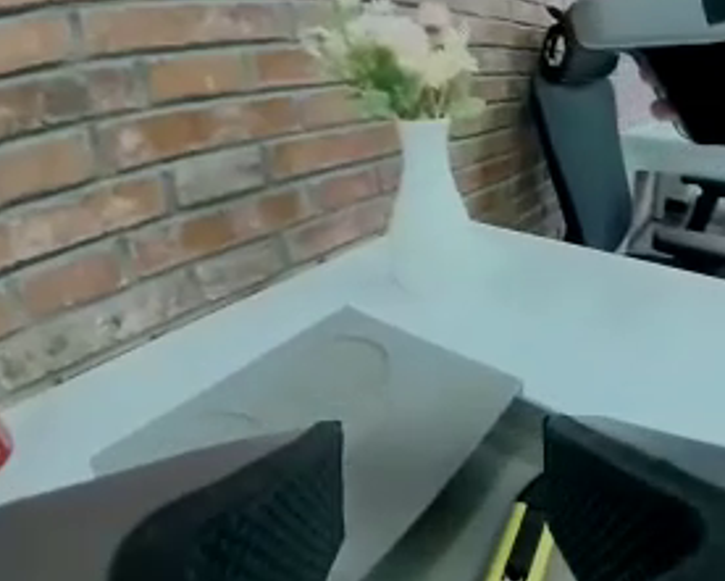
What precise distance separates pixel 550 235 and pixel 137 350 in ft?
3.439

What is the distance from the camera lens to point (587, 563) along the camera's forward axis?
0.239 ft

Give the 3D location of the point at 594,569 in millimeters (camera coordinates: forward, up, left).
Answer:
(70, -63, -47)

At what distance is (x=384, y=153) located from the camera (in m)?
0.587

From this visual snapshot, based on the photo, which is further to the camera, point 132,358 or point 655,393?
point 132,358

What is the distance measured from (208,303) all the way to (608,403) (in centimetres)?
43.6

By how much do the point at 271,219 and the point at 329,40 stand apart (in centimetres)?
24.4

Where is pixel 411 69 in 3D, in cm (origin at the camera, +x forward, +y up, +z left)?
(32.3, 20.0, -3.9)

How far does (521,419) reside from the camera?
0.263 metres

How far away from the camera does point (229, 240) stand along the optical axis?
0.477 metres

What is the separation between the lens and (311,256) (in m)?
0.560

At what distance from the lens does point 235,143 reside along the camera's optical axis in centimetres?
44.1

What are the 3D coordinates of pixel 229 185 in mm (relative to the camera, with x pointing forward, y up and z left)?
(455, 120, 158)

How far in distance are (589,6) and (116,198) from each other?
0.434 meters

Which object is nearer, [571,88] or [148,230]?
[148,230]

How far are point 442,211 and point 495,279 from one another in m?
0.118

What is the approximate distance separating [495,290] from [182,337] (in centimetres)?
36.2

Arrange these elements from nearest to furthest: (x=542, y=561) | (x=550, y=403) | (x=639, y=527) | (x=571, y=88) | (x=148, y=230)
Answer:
1. (x=639, y=527)
2. (x=542, y=561)
3. (x=550, y=403)
4. (x=148, y=230)
5. (x=571, y=88)

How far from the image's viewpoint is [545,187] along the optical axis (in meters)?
0.971

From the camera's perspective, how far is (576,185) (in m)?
0.725

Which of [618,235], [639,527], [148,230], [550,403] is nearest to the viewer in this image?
[639,527]

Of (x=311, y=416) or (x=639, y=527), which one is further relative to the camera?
(x=311, y=416)

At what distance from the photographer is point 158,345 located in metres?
0.440
